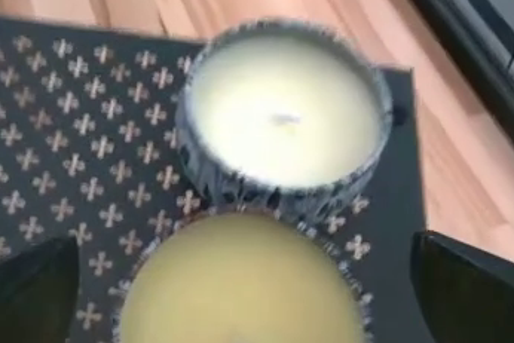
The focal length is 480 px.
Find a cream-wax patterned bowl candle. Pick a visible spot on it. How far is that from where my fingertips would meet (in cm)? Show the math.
Where the fingertips would meet: at (250, 252), depth ≈ 10.9 cm
Cream-wax patterned bowl candle: at (285, 104), depth ≈ 13.8 cm
Ahead = object depth - fingertip depth = 13.8 - 10.9 = 2.9 cm
Right of the fingertips ≈ 1.3 cm
Down from the fingertips ≈ -3.7 cm
Total distance = √(ahead² + right² + down²) = √(2.9² + 1.3² + (-3.7)²) = 4.9 cm
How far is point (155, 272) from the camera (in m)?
0.112
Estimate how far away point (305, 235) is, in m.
0.118
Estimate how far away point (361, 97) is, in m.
0.140
